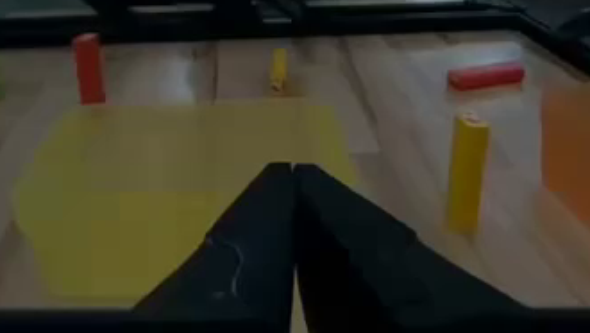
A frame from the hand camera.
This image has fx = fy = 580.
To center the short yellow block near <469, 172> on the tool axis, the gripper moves 5 in right and 5 in down.
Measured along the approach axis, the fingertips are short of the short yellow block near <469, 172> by 9 in.
